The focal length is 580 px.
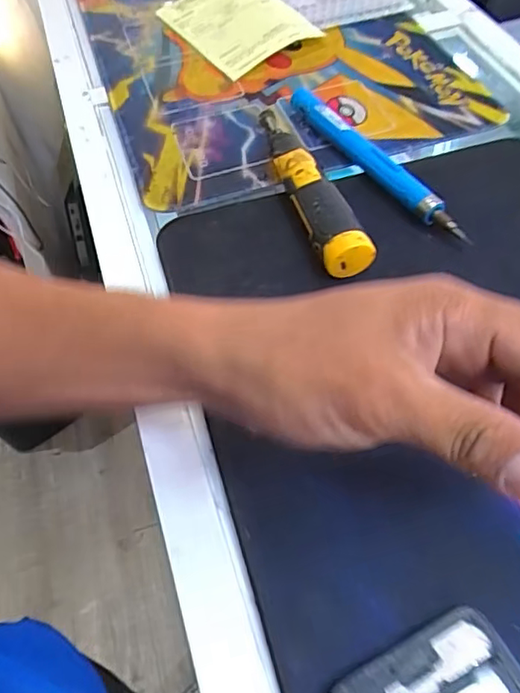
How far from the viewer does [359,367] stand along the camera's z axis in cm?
19.2

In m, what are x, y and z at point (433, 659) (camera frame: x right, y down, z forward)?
(0.072, 0.129, 0.243)

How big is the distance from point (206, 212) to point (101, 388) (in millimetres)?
188

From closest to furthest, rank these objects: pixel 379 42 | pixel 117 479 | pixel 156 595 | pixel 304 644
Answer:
pixel 304 644, pixel 379 42, pixel 156 595, pixel 117 479

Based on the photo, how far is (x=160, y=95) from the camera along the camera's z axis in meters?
0.490

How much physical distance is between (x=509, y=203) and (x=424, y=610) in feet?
0.889

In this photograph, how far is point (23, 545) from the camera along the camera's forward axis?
4.560ft

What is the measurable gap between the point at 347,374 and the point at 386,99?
0.358m

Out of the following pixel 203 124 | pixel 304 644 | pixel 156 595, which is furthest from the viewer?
pixel 156 595

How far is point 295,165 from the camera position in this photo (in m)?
0.396

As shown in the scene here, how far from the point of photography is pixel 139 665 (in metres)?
1.217

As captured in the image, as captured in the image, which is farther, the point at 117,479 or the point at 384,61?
the point at 117,479

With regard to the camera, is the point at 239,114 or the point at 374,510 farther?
the point at 239,114

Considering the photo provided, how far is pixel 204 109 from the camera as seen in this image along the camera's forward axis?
18.82 inches

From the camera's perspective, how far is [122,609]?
1264mm

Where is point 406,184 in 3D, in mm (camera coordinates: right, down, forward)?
(101, -111, 392)

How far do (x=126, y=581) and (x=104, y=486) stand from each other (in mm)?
232

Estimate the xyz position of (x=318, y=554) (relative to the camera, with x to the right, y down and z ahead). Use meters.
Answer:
(0.027, 0.097, 0.276)

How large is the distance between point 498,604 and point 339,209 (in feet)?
0.767

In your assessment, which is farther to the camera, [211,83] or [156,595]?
[156,595]

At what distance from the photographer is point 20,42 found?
3.913 ft

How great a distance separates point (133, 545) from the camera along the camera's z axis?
1.346 metres

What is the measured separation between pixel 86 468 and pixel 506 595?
4.334ft
